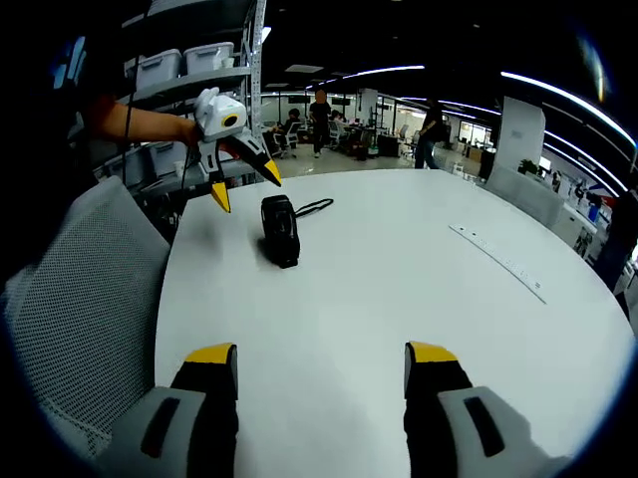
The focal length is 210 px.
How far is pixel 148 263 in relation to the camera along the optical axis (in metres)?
0.27

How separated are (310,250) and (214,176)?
0.669 ft

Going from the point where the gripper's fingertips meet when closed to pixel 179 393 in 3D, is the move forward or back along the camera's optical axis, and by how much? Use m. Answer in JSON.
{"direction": "back", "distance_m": 0.077}

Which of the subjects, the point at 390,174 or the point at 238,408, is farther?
the point at 390,174

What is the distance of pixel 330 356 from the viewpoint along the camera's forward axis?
0.630 feet

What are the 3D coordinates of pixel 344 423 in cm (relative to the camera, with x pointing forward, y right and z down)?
(13.3, 1.9, 15.2)

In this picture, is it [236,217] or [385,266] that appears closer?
[385,266]

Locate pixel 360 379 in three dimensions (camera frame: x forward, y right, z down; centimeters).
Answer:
(16.9, 3.6, 12.7)

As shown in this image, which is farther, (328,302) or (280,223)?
(280,223)

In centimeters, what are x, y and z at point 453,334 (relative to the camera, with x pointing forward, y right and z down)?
(20.3, 15.7, 10.6)

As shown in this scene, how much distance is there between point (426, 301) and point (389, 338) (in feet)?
0.27

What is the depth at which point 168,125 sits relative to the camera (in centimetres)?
25.8

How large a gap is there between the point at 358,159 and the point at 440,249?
428.1cm

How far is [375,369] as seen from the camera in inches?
6.99

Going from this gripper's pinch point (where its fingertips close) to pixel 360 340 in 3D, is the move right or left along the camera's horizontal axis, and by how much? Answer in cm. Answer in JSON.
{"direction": "right", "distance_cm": 3.6}

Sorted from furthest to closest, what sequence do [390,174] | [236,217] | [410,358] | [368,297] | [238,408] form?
[390,174] → [236,217] → [368,297] → [238,408] → [410,358]

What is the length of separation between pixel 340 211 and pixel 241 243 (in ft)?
0.73

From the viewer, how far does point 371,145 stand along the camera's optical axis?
4.41 metres

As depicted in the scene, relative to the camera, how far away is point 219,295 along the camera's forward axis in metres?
0.25

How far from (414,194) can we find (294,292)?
494mm

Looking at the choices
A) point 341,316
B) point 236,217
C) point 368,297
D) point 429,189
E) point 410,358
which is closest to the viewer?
point 410,358

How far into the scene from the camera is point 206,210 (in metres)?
0.47

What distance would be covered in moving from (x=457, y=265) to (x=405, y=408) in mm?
259

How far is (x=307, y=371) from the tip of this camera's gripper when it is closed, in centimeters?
8.0

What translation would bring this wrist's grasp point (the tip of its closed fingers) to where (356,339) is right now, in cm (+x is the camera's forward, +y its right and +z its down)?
(8.3, 3.2, 3.7)

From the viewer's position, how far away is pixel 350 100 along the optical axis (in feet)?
16.70

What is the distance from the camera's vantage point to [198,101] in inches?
8.51
